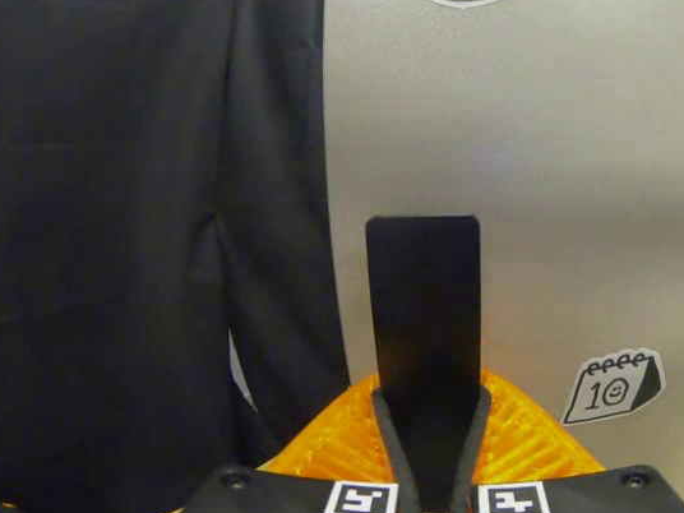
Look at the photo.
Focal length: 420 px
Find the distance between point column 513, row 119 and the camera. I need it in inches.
4.7 in

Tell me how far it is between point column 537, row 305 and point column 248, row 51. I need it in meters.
0.462 m

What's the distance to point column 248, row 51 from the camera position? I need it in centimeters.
43.1 cm

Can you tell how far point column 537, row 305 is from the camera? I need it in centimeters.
13.4 cm

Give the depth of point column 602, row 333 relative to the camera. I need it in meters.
0.130 m

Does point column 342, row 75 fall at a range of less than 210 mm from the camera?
yes

